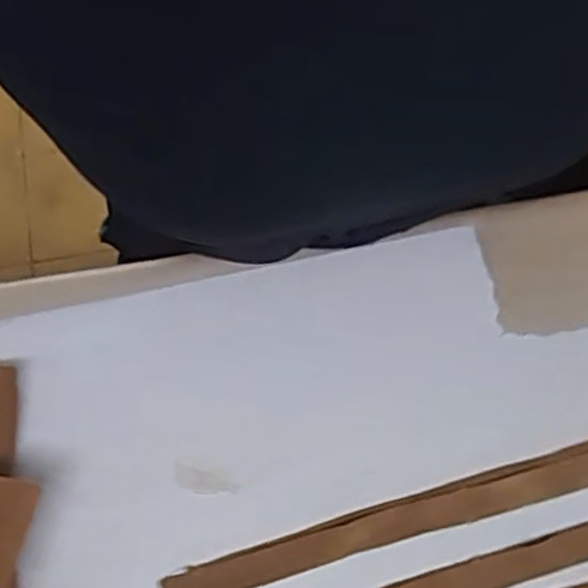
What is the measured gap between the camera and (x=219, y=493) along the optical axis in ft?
1.360

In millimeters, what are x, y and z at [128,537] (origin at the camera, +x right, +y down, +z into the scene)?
(-89, 131, 408)

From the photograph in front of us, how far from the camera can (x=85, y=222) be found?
1228 mm

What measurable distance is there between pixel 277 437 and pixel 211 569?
0.257 ft

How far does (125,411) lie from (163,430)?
0.95 inches

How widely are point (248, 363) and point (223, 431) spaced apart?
41mm

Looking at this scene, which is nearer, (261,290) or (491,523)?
(491,523)

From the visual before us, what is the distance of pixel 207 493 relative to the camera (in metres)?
0.414

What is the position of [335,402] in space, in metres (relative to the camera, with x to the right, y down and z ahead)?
(0.024, 0.062, 0.431)

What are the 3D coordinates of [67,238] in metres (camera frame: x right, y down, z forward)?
(-0.353, -0.083, 1.229)

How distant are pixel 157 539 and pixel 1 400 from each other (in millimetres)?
115

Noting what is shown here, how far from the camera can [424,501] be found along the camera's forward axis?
0.408m

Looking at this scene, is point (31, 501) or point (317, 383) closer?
point (31, 501)

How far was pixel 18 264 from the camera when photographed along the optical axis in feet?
4.099

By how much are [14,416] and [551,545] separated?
0.301 m

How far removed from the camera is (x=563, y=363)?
435 mm

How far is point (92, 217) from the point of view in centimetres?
123.1

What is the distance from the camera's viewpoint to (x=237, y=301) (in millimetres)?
448

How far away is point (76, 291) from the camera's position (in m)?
0.458

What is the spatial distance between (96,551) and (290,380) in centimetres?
13.9
